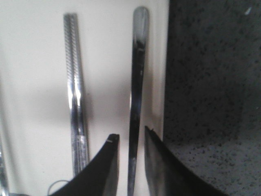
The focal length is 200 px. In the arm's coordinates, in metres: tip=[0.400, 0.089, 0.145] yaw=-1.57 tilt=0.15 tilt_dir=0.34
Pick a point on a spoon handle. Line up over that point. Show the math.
Spoon handle: at (138, 73)
Going straight down, the gripper lands at: (135, 130)
Gap right in the picture ≈ 0.003 m
Gap up in the picture ≈ 0.040 m
Picture right, in the arm's axes = (cos(yaw), sin(yaw)) = (cos(-1.57), sin(-1.57)) = (0.001, -1.000)
Picture up, in the arm's axes = (-sin(yaw), cos(yaw)) = (1.000, 0.001)
Move = gap right × picture right + gap up × picture up = 0.003 × (0.001, -1.000) + 0.040 × (1.000, 0.001) = (0.040, -0.003) m
New position = tip + move = (0.400, 0.089) + (0.040, -0.003) = (0.440, 0.086) m
Length of the move = √(0.040² + (-0.003)²) = 0.040 m
Already lined up (within 0.02 m)? 0.040 ≥ 0.02, so no
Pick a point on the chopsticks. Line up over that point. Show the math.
Chopsticks: at (75, 81)
Going straight down, the gripper lands at: (135, 130)
Gap right in the picture ≈ -0.039 m
Gap up in the picture ≈ 0.036 m
Picture right, in the arm's axes = (cos(yaw), sin(yaw)) = (cos(-1.57), sin(-1.57)) = (0.001, -1.000)
Picture up, in the arm's axes = (-sin(yaw), cos(yaw)) = (1.000, 0.001)
Move = gap right × picture right + gap up × picture up = -0.039 × (0.001, -1.000) + 0.036 × (1.000, 0.001) = (0.036, 0.039) m
New position = tip + move = (0.400, 0.089) + (0.036, 0.039) = (0.436, 0.128) m
Length of the move = √(0.036² + 0.039²) = 0.053 m
Already lined up (within 0.02 m)? 0.053 ≥ 0.02, so no
